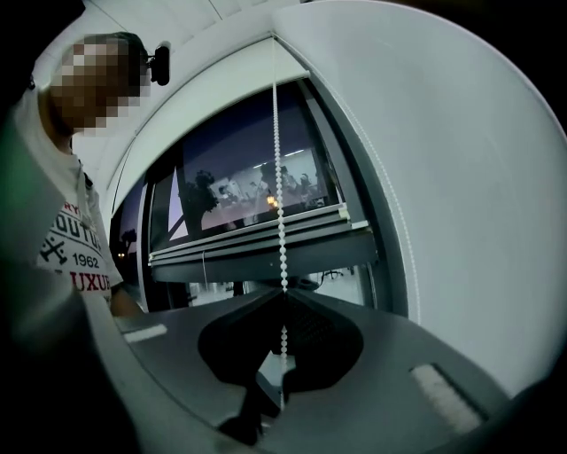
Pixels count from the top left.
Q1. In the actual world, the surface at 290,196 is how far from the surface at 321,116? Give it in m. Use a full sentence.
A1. The segment joining the surface at 290,196 and the surface at 321,116 has a length of 0.244 m.

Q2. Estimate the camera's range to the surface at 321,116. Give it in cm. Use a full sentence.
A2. From where the picture was taken, the surface at 321,116 is about 30.2 cm away.

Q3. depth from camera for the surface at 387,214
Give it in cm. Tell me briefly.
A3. The surface at 387,214 sits 20.9 cm from the camera.

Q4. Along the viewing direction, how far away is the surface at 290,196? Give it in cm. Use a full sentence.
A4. Relative to the camera, the surface at 290,196 sits at a depth of 32.0 cm.

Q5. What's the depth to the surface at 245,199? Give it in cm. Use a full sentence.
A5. The surface at 245,199 has a depth from the camera of 35.7 cm.

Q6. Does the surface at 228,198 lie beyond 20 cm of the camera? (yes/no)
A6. yes

